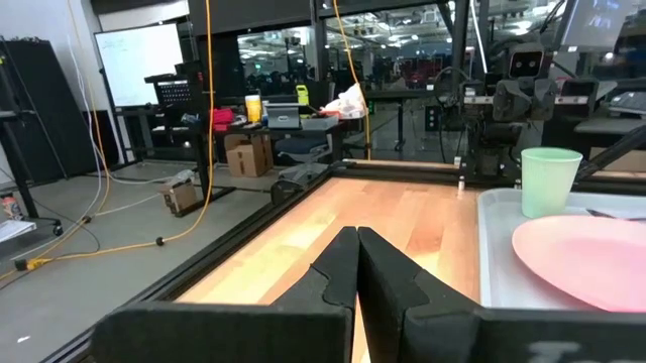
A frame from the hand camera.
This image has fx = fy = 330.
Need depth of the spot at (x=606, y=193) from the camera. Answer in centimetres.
Approximately 59.6 cm.
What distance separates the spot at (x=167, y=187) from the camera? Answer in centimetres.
Approximately 288.0 cm.
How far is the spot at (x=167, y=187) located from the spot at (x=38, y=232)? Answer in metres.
Approximately 0.967 m.
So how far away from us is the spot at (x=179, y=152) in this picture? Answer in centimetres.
Approximately 455.4 cm.
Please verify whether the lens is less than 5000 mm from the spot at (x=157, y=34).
Yes.
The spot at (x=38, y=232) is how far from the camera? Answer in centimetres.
Approximately 250.7 cm.
